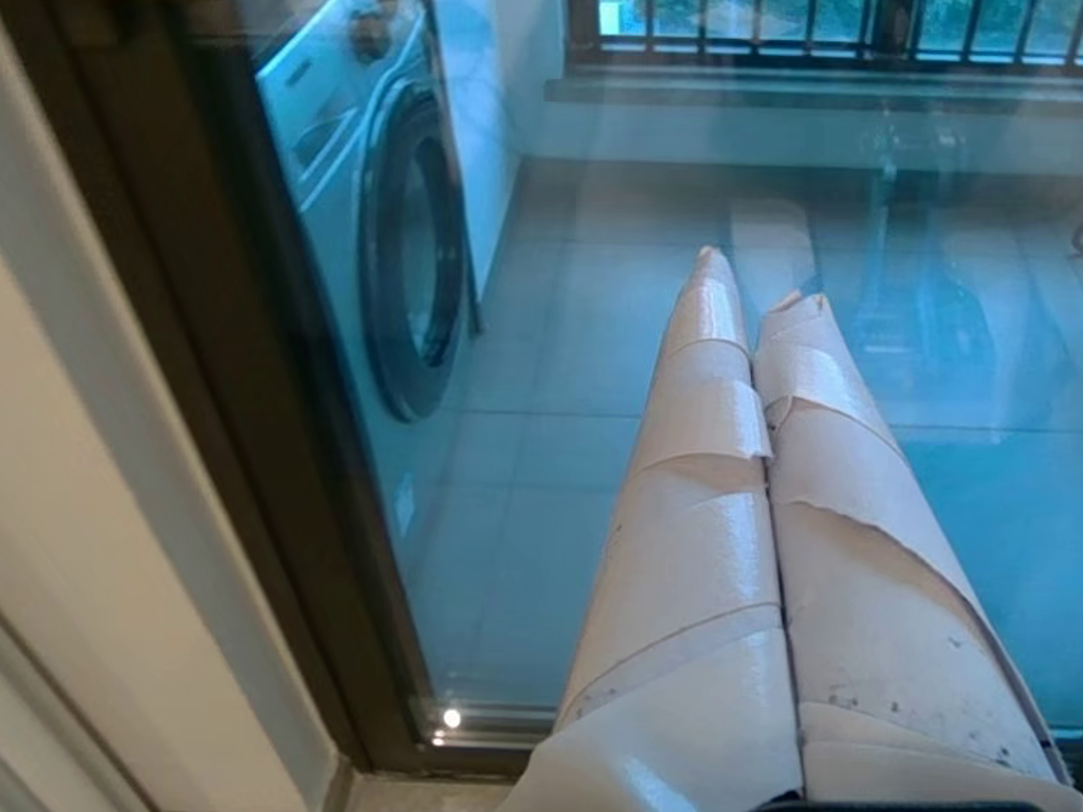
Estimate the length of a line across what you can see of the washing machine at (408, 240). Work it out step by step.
True size ≈ 12.0 cm
Edges: (316, 268), (464, 224)
Size in pixels = √((464 - 316)² + (268 - 224)²) = 154 px
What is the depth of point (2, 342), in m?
0.56
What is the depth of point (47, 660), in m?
0.80
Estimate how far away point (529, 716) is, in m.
1.17
